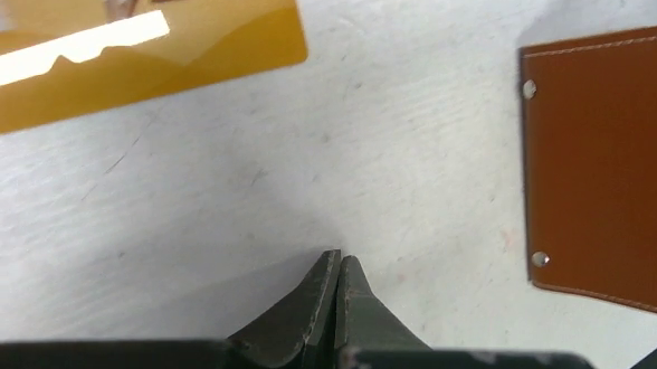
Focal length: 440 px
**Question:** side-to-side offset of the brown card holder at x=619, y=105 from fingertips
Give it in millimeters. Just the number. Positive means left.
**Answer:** -95

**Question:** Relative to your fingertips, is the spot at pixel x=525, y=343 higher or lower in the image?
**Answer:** lower

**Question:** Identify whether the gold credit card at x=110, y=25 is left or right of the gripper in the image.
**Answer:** left

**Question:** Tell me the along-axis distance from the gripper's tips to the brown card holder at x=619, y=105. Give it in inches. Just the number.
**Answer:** 1.7

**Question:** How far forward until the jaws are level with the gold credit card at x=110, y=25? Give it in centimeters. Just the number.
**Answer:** 2.4

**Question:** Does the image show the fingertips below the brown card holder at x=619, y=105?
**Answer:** yes

